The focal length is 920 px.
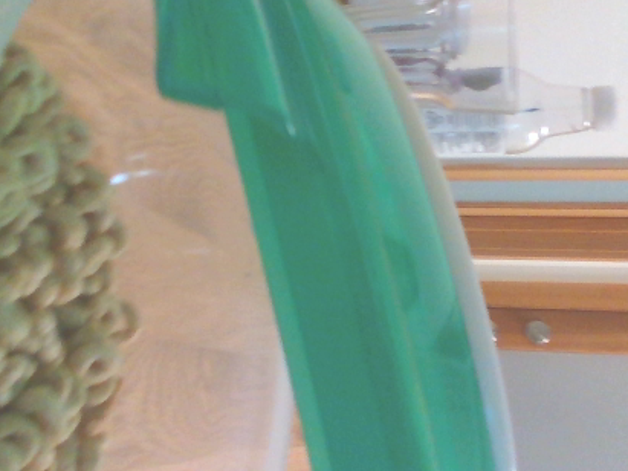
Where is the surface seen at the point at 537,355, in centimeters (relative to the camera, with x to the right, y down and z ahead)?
(37.4, 20.1, 156.2)

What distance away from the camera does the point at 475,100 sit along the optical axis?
67.6cm

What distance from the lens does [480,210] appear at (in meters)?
1.337

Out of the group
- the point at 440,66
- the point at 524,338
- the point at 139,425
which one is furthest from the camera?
the point at 524,338

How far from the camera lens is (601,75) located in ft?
3.438

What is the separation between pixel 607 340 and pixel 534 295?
0.139 metres

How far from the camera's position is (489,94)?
0.671 metres

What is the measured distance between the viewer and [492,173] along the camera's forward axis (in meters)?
1.280

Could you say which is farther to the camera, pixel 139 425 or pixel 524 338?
pixel 524 338

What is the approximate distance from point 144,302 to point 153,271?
14 millimetres

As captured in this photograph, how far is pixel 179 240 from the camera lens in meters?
0.403

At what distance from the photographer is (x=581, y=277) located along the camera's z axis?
147.7 centimetres

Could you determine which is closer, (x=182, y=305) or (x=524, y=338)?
(x=182, y=305)

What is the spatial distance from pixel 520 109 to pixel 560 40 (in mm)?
368

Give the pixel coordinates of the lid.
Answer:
(352,329)

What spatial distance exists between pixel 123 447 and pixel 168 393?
41 millimetres

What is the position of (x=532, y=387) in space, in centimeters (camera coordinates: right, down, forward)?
(36.5, 25.4, 156.3)

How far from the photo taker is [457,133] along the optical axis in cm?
70.2
